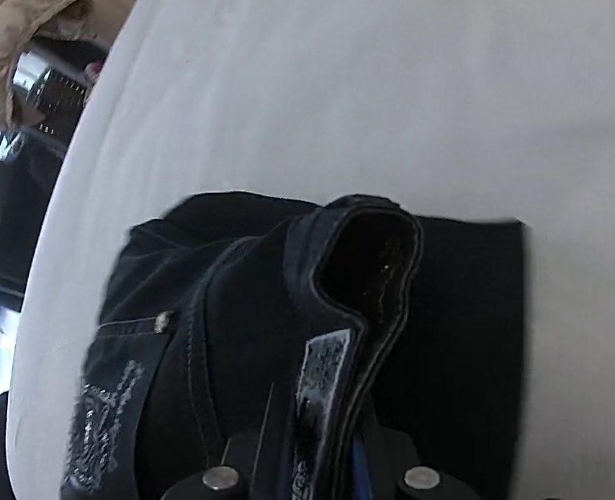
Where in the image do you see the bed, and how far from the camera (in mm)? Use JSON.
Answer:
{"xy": [532, 31], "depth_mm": 210}

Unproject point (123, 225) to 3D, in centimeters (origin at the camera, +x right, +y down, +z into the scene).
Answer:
(-16.7, -2.4, 37.9)

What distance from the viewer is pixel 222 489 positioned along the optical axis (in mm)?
72

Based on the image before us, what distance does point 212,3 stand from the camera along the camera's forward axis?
0.458m

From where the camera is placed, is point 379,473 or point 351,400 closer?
point 379,473

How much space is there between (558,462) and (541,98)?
0.170 metres

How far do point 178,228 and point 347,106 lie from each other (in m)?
0.128

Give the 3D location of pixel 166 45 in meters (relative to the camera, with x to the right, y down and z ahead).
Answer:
(-0.171, -0.249, 0.479)

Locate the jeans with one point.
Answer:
(446, 326)

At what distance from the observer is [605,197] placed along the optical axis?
0.523ft

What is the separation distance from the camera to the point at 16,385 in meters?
0.429

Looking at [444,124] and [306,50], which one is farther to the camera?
[306,50]

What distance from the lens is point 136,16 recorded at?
0.611 meters

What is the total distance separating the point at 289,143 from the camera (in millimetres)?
281

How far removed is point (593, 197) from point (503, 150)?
50 mm

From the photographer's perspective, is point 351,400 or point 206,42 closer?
point 351,400

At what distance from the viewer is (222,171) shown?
31.3cm

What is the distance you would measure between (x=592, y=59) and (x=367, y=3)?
6.95 inches

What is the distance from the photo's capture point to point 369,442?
0.293 feet
